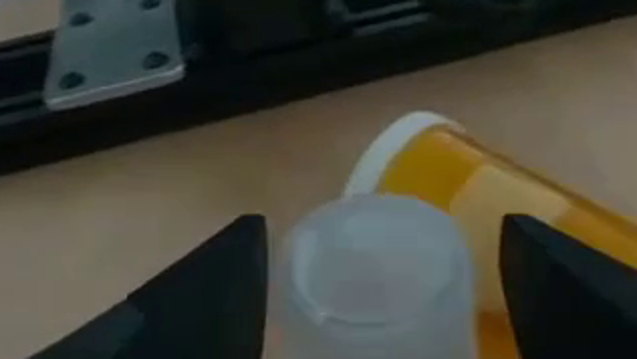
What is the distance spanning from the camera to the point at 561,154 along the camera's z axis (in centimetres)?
18.6

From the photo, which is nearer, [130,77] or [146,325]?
[146,325]

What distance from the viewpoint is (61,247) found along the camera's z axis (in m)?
0.188

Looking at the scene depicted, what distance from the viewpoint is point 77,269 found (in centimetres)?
18.0

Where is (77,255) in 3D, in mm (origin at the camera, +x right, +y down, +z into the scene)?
(-67, 21, 184)

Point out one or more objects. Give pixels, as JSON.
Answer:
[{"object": "translucent white medicine bottle", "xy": [375, 299]}]

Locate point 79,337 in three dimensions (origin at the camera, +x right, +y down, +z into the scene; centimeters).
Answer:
(-2.4, 1.6, 6.8)

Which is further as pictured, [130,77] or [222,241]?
[130,77]

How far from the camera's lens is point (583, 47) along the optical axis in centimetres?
22.6

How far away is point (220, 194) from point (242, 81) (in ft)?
0.165

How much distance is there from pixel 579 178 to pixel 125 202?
0.131 metres

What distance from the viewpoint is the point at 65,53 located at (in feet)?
0.782

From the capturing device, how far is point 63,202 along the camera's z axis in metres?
0.203

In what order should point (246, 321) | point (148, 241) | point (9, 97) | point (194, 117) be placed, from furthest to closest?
point (9, 97)
point (194, 117)
point (148, 241)
point (246, 321)

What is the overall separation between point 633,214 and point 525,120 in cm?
4.8

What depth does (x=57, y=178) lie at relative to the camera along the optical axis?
213mm

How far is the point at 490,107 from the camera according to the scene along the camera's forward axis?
20.8cm

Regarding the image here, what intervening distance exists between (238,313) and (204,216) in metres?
0.105
